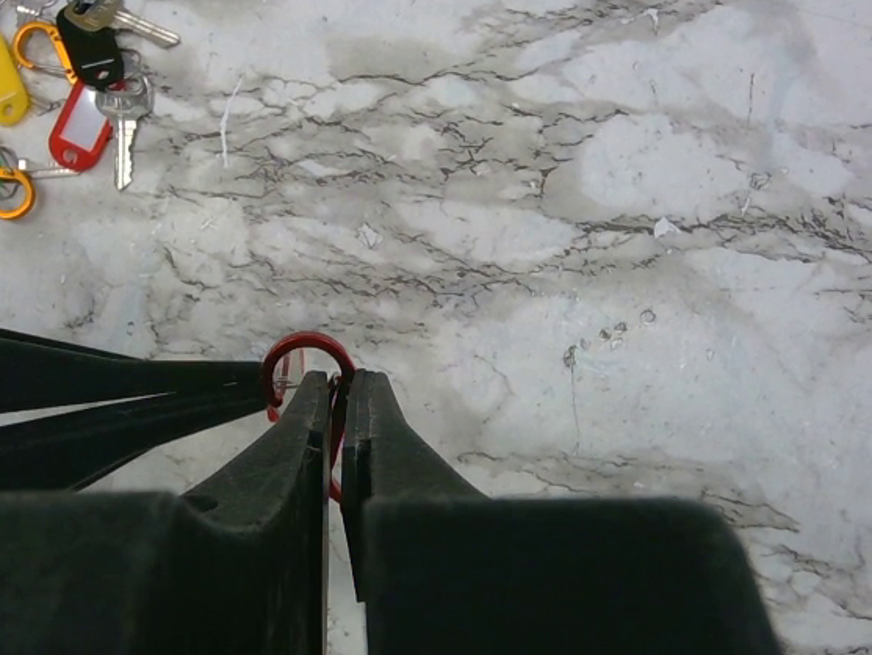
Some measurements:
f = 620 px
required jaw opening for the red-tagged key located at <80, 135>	0.9 inches
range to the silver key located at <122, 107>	11.0 inches
